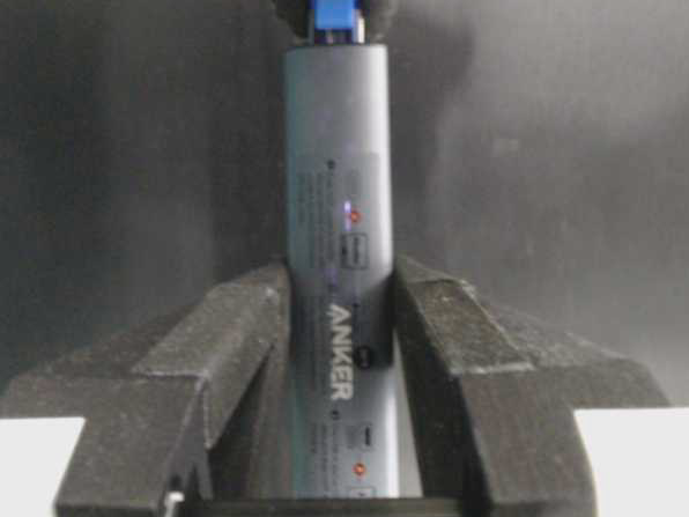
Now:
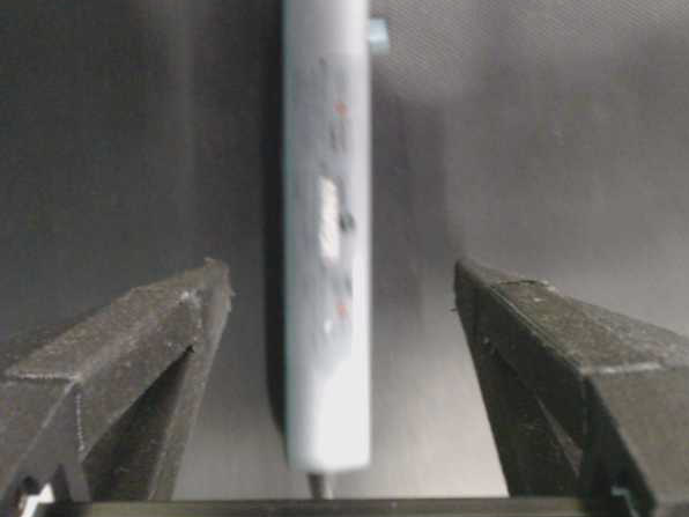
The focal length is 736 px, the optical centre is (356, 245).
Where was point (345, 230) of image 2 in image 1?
moved
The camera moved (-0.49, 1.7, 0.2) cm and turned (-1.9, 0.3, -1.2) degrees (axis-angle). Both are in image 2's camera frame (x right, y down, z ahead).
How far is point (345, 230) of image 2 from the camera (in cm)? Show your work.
Same point in image 1: it moved, so can't triangulate
Depth ≈ 18.8 cm
